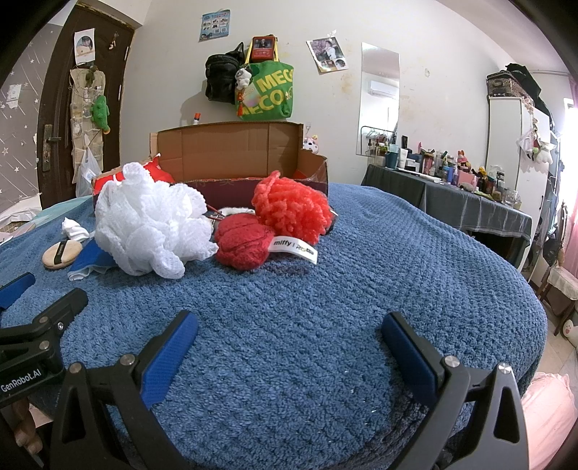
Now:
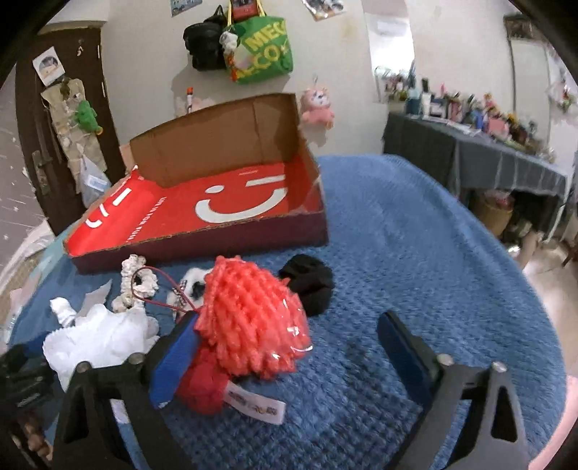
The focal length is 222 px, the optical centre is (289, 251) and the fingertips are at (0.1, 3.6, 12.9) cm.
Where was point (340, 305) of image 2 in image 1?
[339, 232]
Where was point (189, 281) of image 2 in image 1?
[223, 211]
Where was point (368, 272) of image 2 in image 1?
[355, 224]
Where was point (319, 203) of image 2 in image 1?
[325, 177]
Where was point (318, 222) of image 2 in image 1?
[322, 190]
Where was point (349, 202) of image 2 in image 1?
[337, 199]
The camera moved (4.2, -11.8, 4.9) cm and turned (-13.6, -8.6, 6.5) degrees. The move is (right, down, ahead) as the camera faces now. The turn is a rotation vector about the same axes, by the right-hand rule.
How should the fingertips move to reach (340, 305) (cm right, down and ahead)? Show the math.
Match in image 1: (339, 232)
Lens distortion: small
Corrected for the turn = (339, 232) rotated by (13.6, 8.6, -6.5) degrees = (374, 166)
Disparity in y = 166 - 305 = -139 px
Pixels from centre = 166 - 251 = -85 px
Depth = (focal length * move down - pixels from centre * move ahead) / disparity = (222 * (-11.8) - (-85) * 4.9) / (-139) = (-2619.6 - (-416.5)) / (-139) = -2203.1 / (-139) = 15.8 cm
Right of the camera ≈ 3.8 cm
Down from the camera ≈ 4.0 cm
From the fingertips = (right, down, depth) - fingertips = (3.8, 4.0, 15.8) - (0.1, 3.6, 12.9) = (3.7, 0.4, 2.9) cm
Would the fingertips close on that exact spot? no
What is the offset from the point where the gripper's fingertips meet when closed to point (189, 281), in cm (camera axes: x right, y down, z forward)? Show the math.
Match in image 1: (223, 211)
Lens distortion: small
Corrected for the turn = (223, 211) rotated by (13.6, 8.6, -6.5) degrees = (248, 162)
Disparity in y = 162 - 281 = -119 px
Pixels from centre = 162 - 251 = -89 px
Depth = (focal length * move down - pixels from centre * move ahead) / disparity = (222 * (-11.8) - (-89) * 4.9) / (-119) = (-2619.6 - (-436.1)) / (-119) = -2183.5 / (-119) = 18.3 cm
Right of the camera ≈ -9.0 cm
Down from the camera ≈ 2.7 cm
From the fingertips = (right, down, depth) - fingertips = (-9.0, 2.7, 18.3) - (0.1, 3.6, 12.9) = (-9.1, -0.9, 5.4) cm
Would the fingertips close on that exact spot? no
